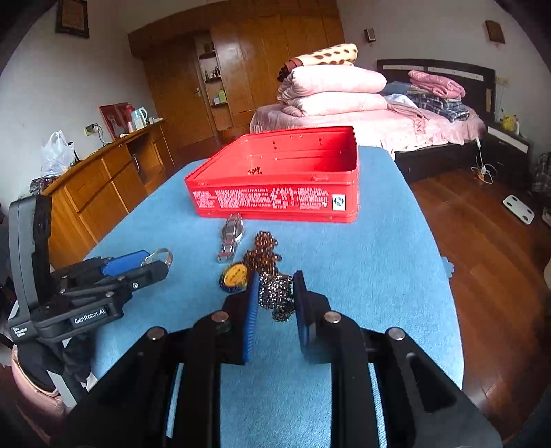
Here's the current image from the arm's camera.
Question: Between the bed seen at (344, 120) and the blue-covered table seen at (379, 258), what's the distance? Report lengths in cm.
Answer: 99.5 cm.

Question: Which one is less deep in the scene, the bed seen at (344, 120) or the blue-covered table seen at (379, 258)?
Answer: The blue-covered table.

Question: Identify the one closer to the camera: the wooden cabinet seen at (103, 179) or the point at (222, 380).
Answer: The point at (222, 380).

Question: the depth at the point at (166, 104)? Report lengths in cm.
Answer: 305.0 cm.

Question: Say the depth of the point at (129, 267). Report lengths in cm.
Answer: 18.8 cm.

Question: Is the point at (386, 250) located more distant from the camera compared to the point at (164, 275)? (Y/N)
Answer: Y.

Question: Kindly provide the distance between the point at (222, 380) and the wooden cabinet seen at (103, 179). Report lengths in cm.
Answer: 121.1 cm.

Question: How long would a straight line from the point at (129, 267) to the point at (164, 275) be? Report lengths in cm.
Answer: 5.9 cm.

